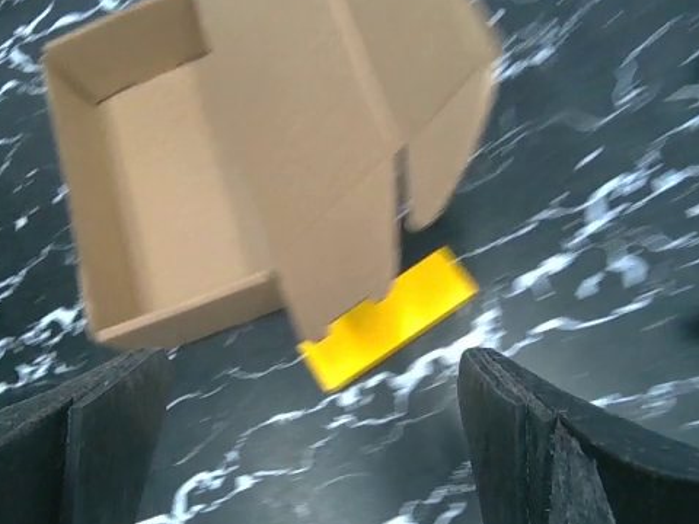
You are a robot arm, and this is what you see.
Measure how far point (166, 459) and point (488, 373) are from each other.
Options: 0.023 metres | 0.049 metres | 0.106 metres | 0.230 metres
0.230 metres
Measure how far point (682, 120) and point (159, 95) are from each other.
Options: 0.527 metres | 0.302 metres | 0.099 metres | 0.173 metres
0.302 metres
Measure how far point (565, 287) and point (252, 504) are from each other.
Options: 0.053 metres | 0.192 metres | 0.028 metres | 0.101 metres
0.192 metres
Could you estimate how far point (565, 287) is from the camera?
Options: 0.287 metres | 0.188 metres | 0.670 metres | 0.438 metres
0.287 metres
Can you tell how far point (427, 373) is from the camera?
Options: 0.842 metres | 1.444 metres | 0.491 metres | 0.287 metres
0.287 metres
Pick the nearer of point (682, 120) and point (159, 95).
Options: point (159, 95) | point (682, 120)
point (682, 120)
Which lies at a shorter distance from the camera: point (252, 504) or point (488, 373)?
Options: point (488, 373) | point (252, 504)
point (488, 373)
